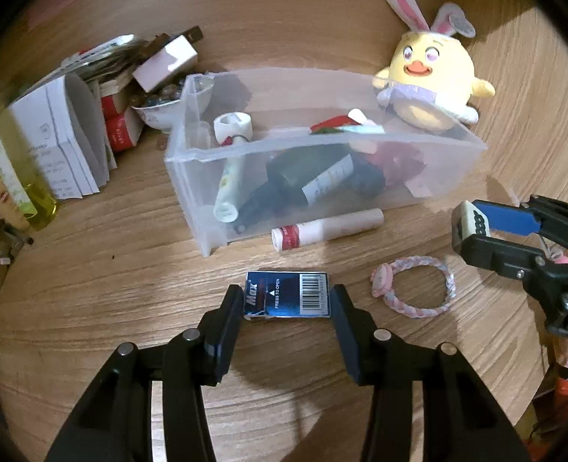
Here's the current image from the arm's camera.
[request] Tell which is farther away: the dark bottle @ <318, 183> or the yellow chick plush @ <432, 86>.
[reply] the yellow chick plush
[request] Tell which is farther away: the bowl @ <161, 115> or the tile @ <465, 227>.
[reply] the bowl
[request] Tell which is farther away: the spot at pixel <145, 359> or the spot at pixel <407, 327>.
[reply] the spot at pixel <407, 327>
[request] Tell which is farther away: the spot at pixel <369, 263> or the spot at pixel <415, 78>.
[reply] the spot at pixel <415, 78>
